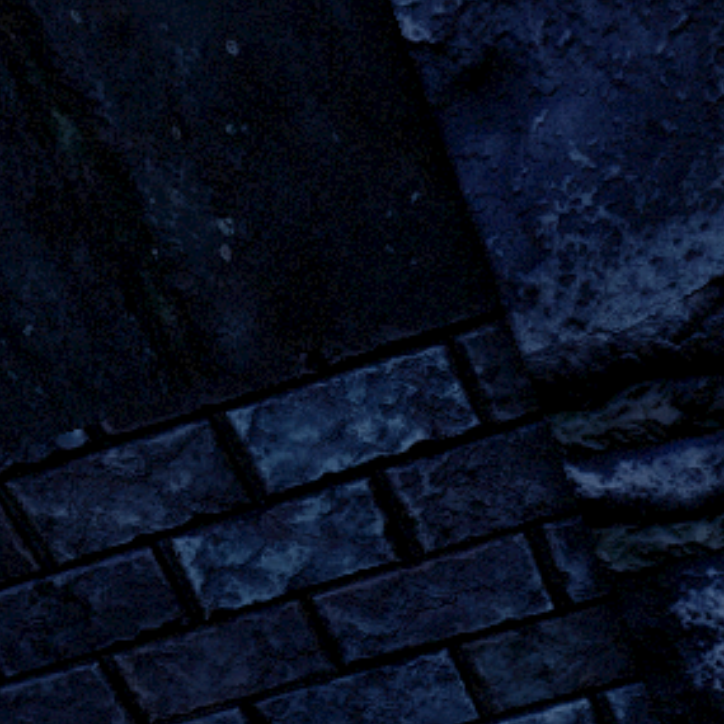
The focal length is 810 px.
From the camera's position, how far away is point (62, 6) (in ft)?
3.11

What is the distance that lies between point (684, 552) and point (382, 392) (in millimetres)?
454

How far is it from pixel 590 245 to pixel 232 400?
50 cm

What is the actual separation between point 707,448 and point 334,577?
0.55m

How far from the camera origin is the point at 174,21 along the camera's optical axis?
3.05ft

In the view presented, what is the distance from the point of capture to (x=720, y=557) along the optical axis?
1.03 metres

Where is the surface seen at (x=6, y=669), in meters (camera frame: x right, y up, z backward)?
(-0.50, -0.45, -1.35)

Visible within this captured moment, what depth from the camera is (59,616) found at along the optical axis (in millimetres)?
1293

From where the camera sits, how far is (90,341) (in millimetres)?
1106

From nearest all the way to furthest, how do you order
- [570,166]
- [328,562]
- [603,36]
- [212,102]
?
[603,36] < [570,166] < [212,102] < [328,562]

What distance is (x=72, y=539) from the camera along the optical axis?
4.06 ft

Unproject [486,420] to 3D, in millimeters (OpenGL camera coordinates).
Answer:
(168, -75, -1057)

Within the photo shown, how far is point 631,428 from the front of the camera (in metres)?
0.99

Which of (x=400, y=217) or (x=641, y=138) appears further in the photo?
(x=400, y=217)

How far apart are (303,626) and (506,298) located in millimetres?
579

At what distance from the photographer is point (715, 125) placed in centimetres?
83

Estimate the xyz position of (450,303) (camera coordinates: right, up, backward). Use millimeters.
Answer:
(116, 74, -1003)

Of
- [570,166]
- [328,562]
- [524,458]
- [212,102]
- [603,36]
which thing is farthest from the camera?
[328,562]

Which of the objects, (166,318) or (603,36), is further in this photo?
(166,318)

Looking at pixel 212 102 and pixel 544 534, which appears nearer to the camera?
pixel 212 102

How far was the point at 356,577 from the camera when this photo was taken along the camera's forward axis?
1.19m

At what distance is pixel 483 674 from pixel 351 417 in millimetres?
449

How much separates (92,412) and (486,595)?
59 centimetres
